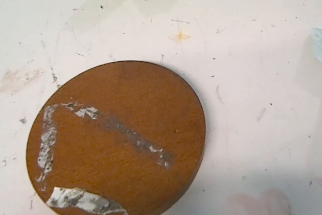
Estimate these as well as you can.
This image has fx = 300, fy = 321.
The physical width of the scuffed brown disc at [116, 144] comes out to 109 millimeters.
